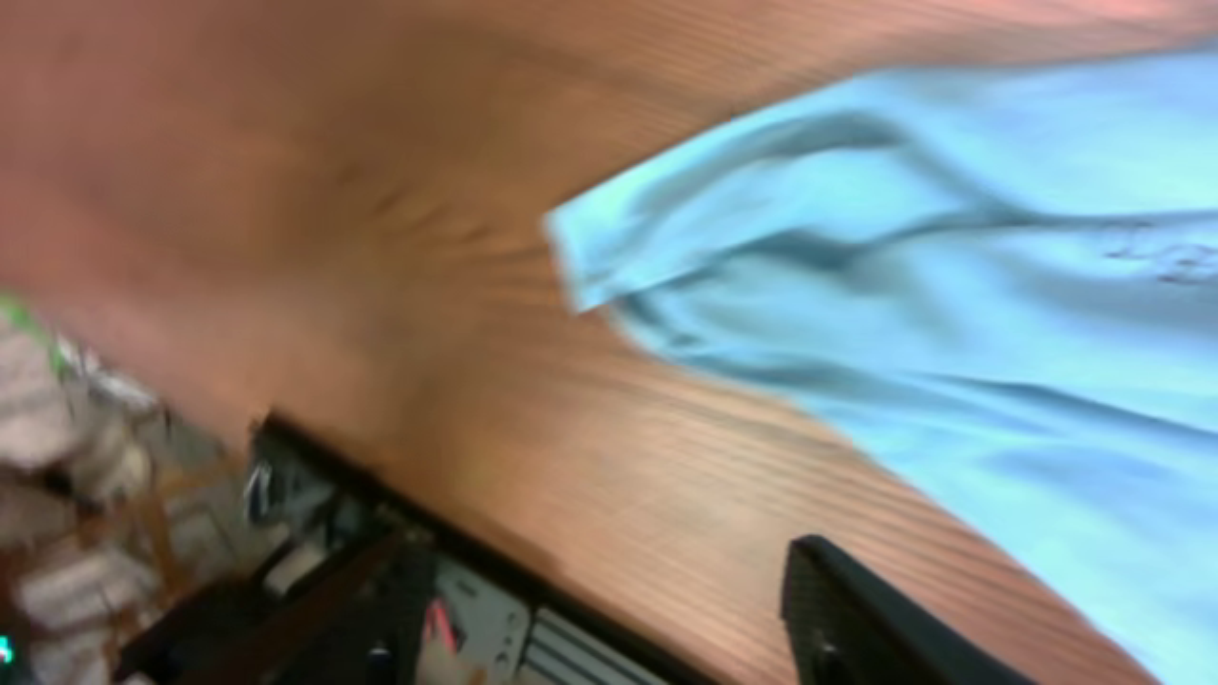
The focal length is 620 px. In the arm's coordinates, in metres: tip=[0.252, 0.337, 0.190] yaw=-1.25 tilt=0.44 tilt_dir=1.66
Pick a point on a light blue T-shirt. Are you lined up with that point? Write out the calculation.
Light blue T-shirt: at (916, 250)
Going straight down, the gripper lands at: (797, 284)
Gap right in the image ≈ 0.044 m
Gap up in the image ≈ 0.019 m
Image right, in the arm's axes = (cos(yaw), sin(yaw)) = (cos(-1.25), sin(-1.25)) = (0.315, -0.949)
Image up, in the arm's axes = (-sin(yaw), cos(yaw)) = (0.949, 0.315)
Move = gap right × image right + gap up × image up = 0.044 × (0.315, -0.949) + 0.019 × (0.949, 0.315) = (0.032, -0.036) m
New position = tip + move = (0.252, 0.337) + (0.032, -0.036) = (0.284, 0.301) m
Length of the move = √(0.032² + (-0.036)²) = 0.048 m
Lined up (within 0.02 m)? 0.048 ≥ 0.02, so no
